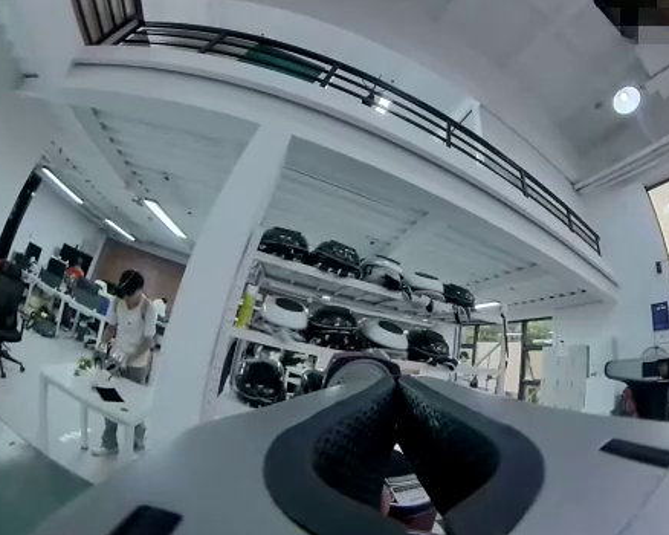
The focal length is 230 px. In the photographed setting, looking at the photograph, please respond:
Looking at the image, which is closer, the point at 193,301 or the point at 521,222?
the point at 193,301

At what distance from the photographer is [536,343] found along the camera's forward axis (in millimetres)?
3822

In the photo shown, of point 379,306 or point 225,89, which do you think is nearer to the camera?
point 225,89

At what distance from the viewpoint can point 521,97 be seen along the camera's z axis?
2730mm

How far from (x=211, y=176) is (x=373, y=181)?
206.9 centimetres

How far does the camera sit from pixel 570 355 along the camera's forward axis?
8.653 feet

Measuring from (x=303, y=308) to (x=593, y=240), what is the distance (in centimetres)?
518.6

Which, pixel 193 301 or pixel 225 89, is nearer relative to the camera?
pixel 193 301

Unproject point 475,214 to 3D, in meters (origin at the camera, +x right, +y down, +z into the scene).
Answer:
(1.153, -0.450, 1.651)

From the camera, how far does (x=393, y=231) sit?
9.365 ft

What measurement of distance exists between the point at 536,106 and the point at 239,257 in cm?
544.6

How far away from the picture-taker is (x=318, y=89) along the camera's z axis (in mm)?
1463

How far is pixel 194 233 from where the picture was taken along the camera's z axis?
485.7 centimetres

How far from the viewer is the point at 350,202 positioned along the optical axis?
8.198 ft

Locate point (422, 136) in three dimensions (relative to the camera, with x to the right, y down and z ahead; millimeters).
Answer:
(644, -1037, 1573)

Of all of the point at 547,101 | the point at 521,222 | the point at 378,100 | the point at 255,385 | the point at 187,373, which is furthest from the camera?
the point at 547,101

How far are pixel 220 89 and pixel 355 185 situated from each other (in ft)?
4.55

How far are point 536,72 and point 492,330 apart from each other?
6053 millimetres

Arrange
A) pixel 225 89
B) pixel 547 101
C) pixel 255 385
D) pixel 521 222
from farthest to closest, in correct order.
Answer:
pixel 547 101
pixel 521 222
pixel 225 89
pixel 255 385

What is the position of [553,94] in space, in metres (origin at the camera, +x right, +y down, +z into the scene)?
(3.820, -3.339, 2.431)

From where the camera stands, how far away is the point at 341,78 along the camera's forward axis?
6.447ft

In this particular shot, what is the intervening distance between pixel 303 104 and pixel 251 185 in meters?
0.76

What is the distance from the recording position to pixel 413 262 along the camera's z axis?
3.57 metres
